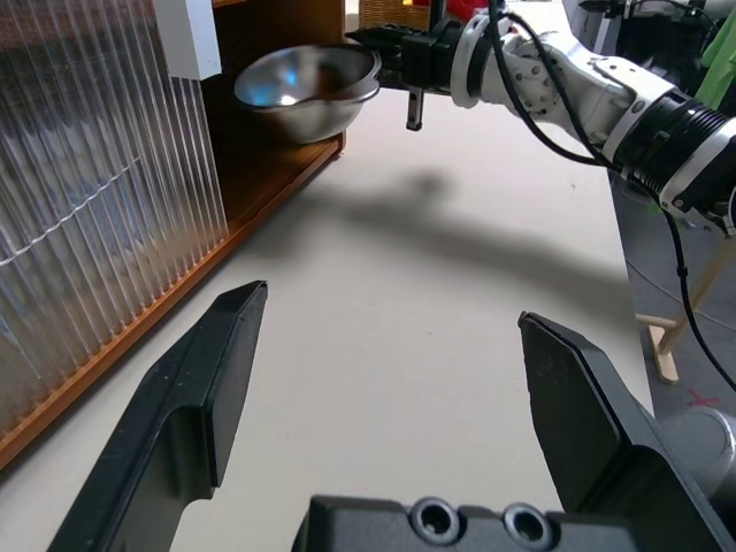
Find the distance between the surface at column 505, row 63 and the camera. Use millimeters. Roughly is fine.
About 319 mm from the camera.
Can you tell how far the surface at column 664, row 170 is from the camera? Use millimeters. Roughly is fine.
287 mm.
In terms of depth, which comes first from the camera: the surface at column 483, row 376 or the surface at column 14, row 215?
The surface at column 14, row 215 is the nearer one.
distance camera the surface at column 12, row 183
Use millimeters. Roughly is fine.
It's roughly 179 mm from the lens.
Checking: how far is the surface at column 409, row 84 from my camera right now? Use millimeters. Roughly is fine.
I'd estimate 379 mm.
